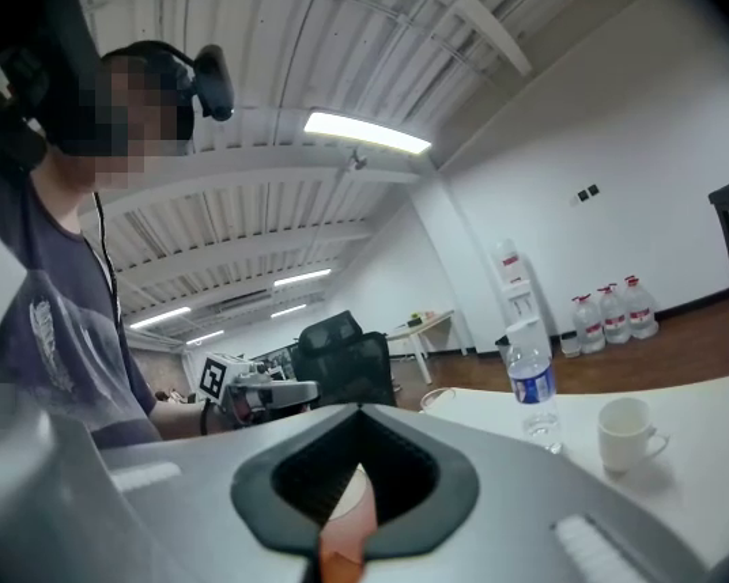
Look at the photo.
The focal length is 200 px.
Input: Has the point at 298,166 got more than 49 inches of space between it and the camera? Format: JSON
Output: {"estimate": true}
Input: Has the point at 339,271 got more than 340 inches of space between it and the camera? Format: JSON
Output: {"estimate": false}
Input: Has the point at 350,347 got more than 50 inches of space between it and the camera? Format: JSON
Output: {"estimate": false}
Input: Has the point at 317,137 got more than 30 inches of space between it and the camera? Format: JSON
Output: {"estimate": true}
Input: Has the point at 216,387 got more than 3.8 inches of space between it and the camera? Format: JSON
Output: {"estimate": true}
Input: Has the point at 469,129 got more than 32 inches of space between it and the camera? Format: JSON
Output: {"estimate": true}
